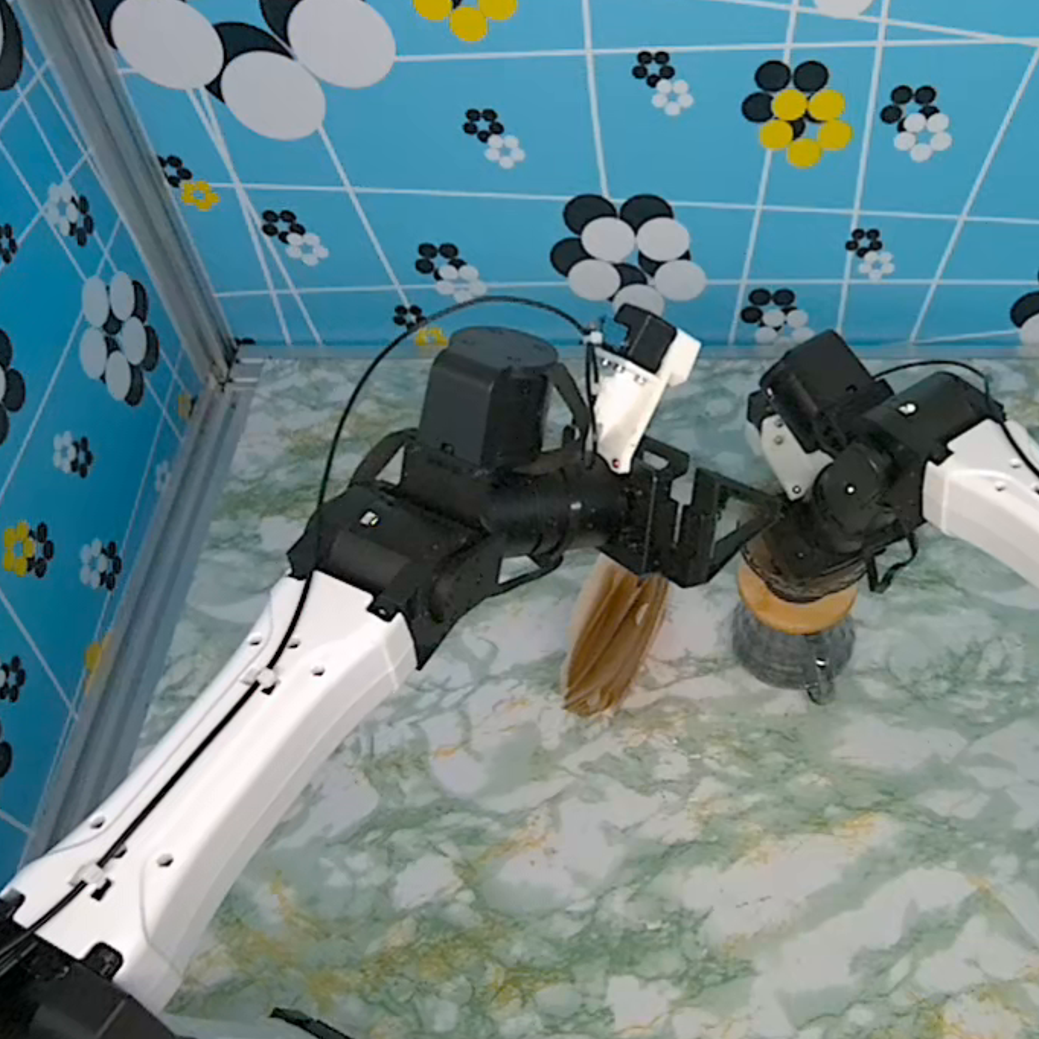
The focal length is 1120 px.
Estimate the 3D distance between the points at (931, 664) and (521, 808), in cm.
37.3
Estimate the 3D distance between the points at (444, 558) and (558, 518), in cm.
10.3
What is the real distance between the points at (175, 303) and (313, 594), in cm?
79.9
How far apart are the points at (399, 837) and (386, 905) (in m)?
0.054
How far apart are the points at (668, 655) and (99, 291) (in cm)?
63.4
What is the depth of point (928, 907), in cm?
86.1
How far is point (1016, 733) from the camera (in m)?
0.952
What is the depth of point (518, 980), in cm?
82.6
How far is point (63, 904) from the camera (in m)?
0.414
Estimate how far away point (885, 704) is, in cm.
97.0
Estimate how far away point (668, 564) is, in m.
0.653
